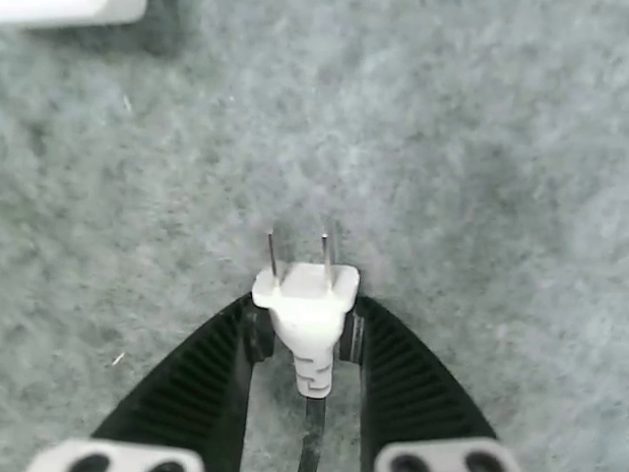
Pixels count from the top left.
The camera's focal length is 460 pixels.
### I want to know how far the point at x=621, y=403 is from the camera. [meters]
0.137 meters

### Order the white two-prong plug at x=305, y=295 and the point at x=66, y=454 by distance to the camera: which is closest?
The point at x=66, y=454

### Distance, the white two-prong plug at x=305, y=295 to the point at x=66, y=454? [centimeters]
5.4 centimeters

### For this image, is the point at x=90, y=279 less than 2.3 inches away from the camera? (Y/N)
N

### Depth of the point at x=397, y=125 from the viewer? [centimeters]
9.9 centimeters

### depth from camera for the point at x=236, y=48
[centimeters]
9.2 centimeters

